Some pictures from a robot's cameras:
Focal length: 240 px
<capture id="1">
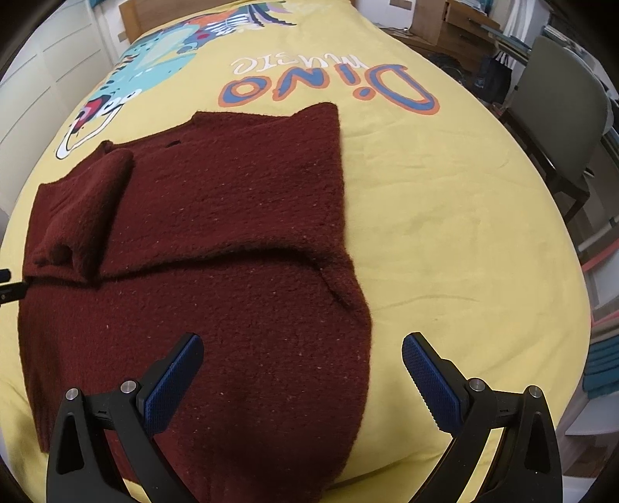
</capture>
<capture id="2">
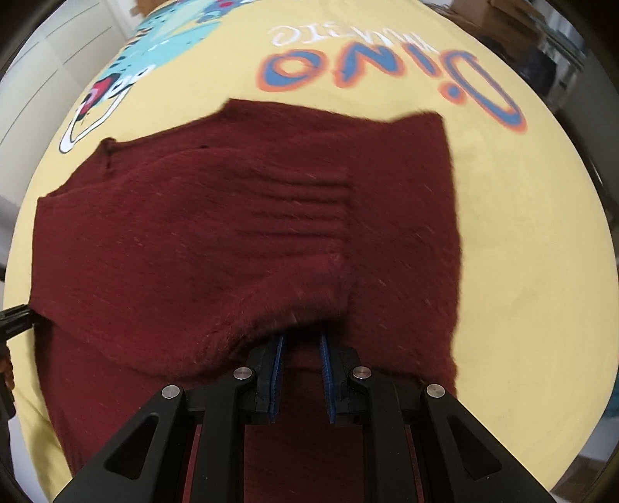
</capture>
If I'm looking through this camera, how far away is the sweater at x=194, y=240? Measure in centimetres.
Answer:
13.5
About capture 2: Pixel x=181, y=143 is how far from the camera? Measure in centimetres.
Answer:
16.9
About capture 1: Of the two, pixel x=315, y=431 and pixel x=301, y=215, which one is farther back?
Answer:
pixel x=301, y=215
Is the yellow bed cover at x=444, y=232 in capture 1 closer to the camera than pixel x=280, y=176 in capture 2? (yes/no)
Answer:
no
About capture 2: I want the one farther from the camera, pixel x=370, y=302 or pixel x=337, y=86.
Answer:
pixel x=337, y=86
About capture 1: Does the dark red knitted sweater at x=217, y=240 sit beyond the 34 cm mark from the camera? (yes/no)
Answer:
no
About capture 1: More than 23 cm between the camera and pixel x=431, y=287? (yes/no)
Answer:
no
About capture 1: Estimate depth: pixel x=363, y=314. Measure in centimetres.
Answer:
15.8
